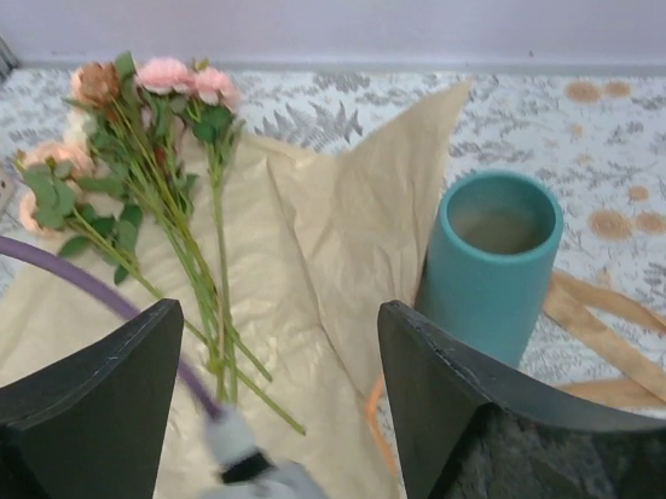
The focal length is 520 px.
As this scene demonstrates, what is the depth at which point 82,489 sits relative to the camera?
75mm

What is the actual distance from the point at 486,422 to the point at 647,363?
488mm

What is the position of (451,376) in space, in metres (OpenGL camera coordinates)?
(0.020, -0.022, -0.091)

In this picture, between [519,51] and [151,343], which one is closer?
[151,343]

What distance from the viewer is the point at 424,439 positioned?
10.5 cm

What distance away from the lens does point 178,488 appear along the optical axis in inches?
17.41

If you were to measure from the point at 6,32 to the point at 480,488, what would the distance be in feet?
3.181

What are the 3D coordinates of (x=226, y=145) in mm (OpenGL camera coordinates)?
(-132, 128, -636)

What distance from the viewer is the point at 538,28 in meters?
0.680

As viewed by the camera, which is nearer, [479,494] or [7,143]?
[479,494]

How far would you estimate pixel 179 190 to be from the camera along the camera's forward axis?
0.610m

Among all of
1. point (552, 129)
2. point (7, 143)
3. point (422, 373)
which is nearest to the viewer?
point (422, 373)

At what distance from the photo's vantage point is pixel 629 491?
1.97 inches

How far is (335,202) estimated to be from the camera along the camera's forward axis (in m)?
0.542

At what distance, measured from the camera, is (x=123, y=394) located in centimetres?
9.4

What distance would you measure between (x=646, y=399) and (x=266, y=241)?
0.382 meters

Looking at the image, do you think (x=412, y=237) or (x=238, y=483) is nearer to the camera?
(x=238, y=483)

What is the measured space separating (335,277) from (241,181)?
227 millimetres

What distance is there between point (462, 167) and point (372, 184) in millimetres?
180

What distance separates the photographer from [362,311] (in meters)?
0.438

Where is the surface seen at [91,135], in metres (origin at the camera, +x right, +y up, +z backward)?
(-0.303, 0.142, -0.626)

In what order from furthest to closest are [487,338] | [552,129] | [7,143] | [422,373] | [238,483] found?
[7,143]
[552,129]
[487,338]
[238,483]
[422,373]

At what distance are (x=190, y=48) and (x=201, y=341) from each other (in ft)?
1.556
